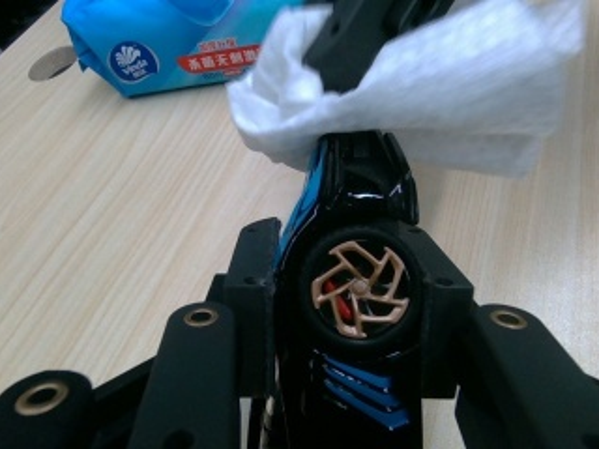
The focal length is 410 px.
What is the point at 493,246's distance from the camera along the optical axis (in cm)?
18.5

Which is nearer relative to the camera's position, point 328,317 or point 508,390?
point 508,390

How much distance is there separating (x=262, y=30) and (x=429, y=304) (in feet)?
0.749

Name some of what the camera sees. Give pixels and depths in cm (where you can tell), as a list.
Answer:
- wipe (461,85)
- black toy car (350,285): 8.0 cm

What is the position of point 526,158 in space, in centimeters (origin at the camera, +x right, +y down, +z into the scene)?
(6.6, -1.9, 11.9)

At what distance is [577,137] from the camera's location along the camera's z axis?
0.205 m

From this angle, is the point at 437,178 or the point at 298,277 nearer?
the point at 298,277

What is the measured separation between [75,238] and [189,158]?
0.274 ft

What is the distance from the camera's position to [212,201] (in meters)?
0.234

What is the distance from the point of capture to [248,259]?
0.085 m

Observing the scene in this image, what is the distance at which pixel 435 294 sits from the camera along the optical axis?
7.2cm

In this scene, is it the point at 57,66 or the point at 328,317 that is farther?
the point at 57,66

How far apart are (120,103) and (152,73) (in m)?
0.044

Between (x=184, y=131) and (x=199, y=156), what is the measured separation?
28 mm

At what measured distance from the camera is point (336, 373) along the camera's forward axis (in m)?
0.078

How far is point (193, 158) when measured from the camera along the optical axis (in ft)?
0.839

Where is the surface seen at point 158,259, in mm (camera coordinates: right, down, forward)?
(-77, 19, 219)

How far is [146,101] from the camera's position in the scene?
0.979 feet
